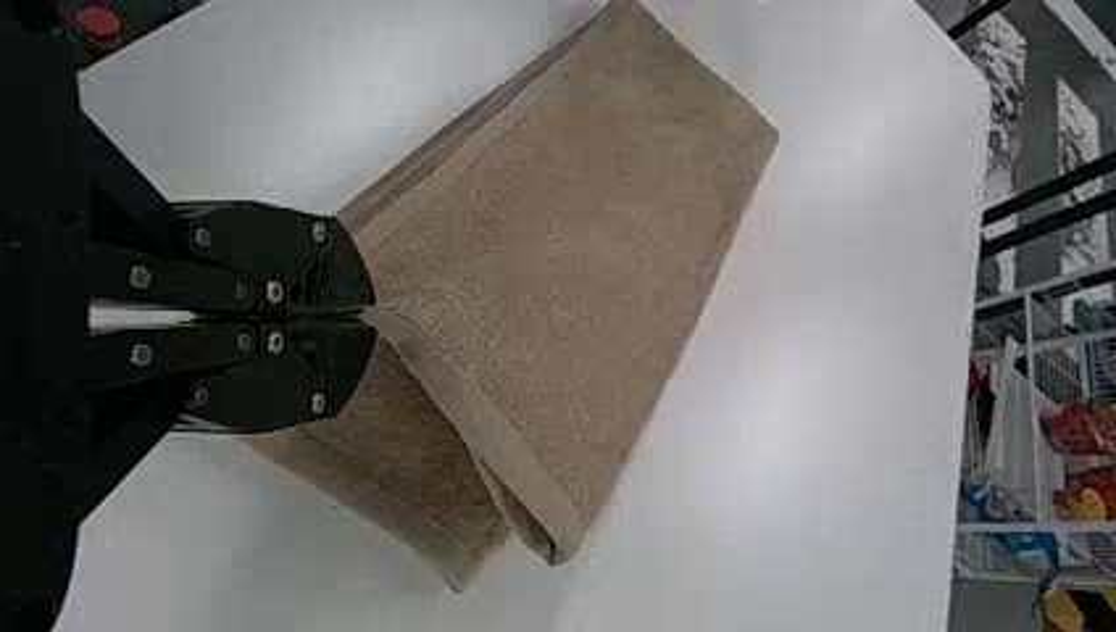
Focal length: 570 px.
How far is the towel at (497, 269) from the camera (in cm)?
30.6
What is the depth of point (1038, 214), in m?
2.637
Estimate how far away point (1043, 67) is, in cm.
341.8
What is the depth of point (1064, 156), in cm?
309.4
